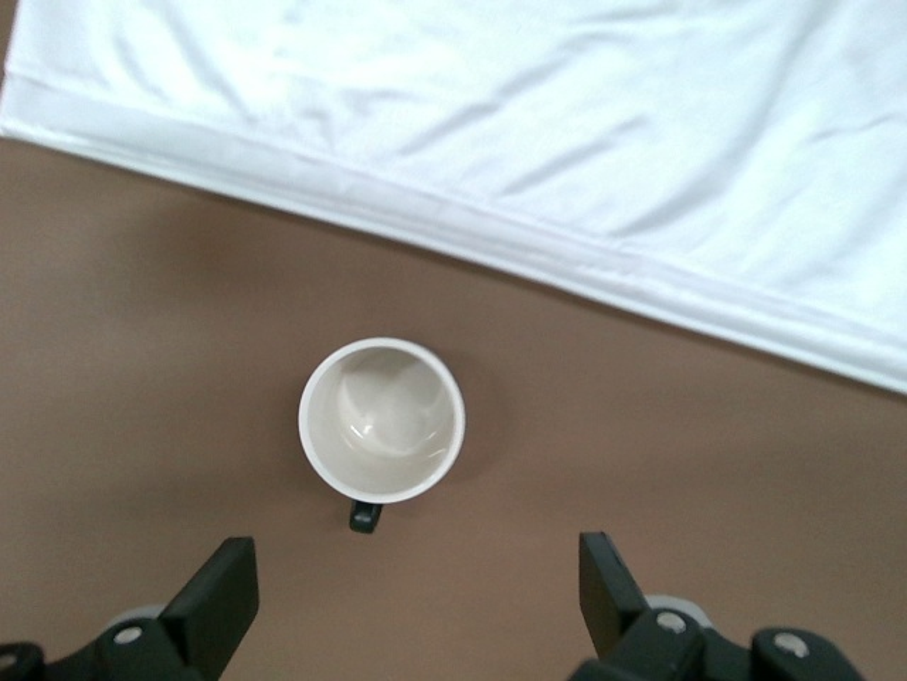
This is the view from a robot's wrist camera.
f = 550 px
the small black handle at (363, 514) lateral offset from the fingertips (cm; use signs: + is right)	-4.9
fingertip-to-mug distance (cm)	22.8
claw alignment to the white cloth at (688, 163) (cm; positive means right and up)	(+17.8, +16.0)
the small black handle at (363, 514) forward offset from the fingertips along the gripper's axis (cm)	19.0
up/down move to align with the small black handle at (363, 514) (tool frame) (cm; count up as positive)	-7.5
